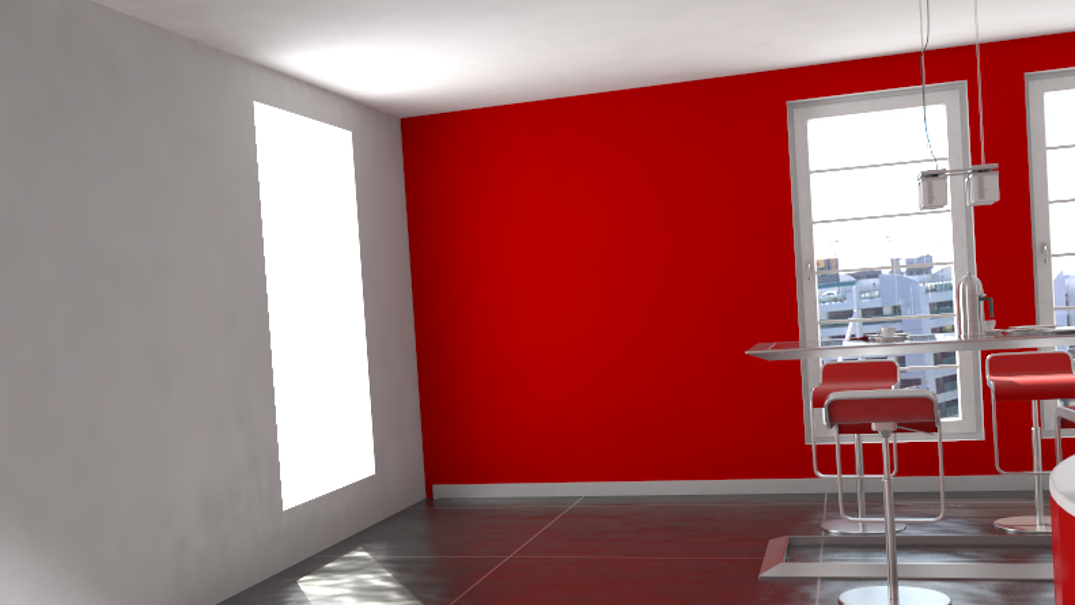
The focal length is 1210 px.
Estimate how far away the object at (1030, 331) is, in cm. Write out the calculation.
Endpoints: (995, 329), (1058, 329)
Physical span ≈ 27.0 cm
Apparent span = 1058 − 995 = 63 px
Distance = focal length × physical span ÷ apparent span = 1210 × 27.0 ÷ 63 = 518.6 cm
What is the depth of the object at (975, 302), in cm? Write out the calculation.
Endpoints: (973, 273), (976, 338)
Physical span ≈ 28.5 cm
Apparent span = √((976 − 973)² + (338 − 273)²) = 65 px
Distance = focal length × physical span ÷ apparent span = 1210 × 28.5 ÷ 65 = 530.5 cm
